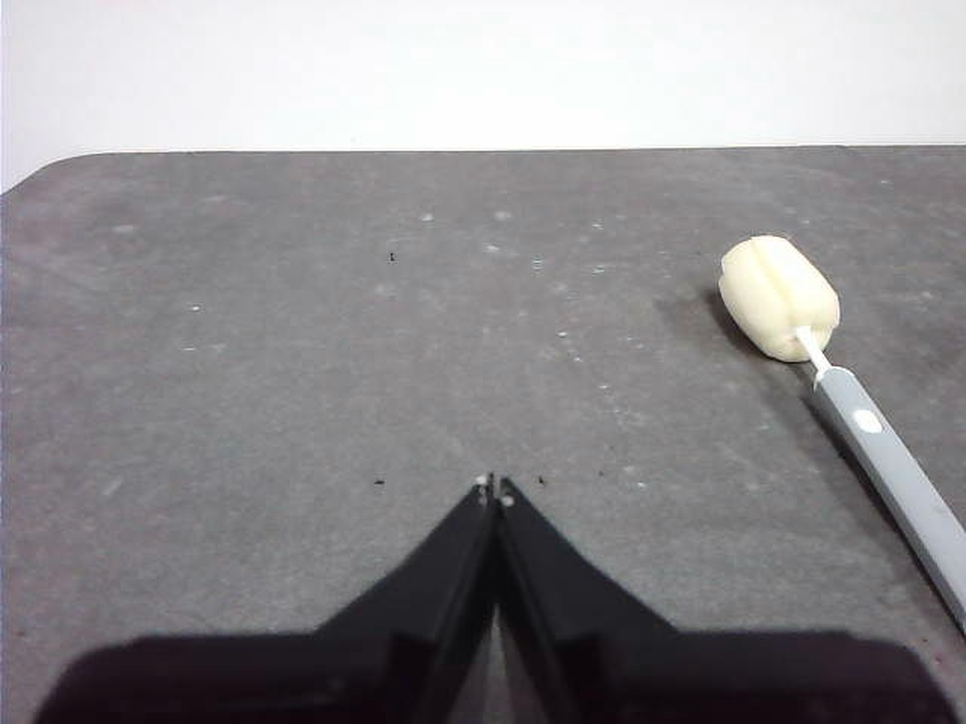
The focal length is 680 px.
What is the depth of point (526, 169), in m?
0.684
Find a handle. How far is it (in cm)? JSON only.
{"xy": [924, 516], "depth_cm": 27.4}
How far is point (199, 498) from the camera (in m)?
0.293
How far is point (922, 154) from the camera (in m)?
0.754
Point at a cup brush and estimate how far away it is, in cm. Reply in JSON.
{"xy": [776, 294], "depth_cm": 38.3}
